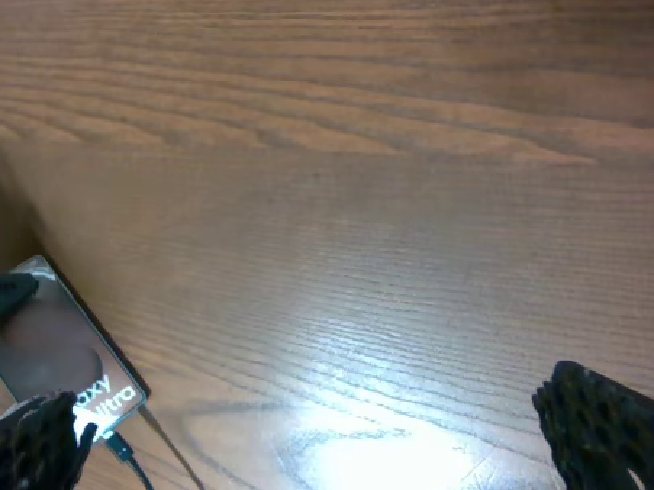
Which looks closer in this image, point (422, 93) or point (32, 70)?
point (422, 93)

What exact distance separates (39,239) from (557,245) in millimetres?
410

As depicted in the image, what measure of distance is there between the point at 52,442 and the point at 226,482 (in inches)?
12.21

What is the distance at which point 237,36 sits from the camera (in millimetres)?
334

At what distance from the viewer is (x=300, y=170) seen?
324 millimetres

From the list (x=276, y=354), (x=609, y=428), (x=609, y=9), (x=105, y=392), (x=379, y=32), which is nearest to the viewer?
(x=609, y=428)

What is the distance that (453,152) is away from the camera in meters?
0.293

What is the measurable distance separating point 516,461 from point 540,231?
0.458ft

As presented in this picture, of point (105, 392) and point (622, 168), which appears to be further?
point (105, 392)

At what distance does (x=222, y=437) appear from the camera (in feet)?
1.164

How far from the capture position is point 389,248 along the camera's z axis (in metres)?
0.308

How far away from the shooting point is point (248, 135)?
1.099 ft

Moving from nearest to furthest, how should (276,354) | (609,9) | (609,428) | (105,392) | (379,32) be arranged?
(609,428), (609,9), (379,32), (276,354), (105,392)

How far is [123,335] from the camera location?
37.9 cm

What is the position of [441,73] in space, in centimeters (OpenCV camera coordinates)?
(6.9, -10.5, 29.3)

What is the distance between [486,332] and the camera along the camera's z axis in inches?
11.52

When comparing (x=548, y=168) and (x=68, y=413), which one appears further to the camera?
(x=548, y=168)

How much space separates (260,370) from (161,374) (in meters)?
0.090

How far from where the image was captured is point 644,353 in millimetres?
268

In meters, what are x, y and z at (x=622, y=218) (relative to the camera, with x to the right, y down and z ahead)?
(0.161, -0.015, 0.268)

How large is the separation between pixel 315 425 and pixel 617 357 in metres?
0.190

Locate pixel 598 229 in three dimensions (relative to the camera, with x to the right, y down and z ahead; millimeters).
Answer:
(150, -8, 272)

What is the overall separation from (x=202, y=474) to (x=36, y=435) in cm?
32.4
